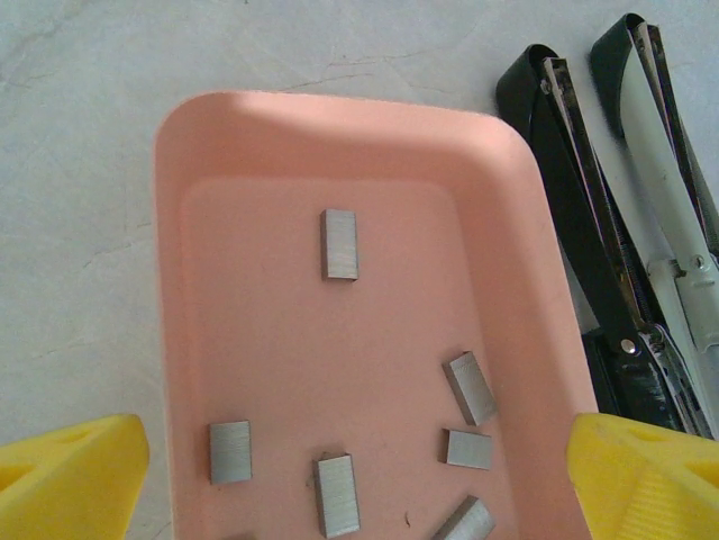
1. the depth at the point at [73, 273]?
about 0.137 m
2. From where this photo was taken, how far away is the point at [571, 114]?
about 0.200 m
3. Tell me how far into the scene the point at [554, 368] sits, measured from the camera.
about 0.157 m
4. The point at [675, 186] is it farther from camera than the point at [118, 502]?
yes
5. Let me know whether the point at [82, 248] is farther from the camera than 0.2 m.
no
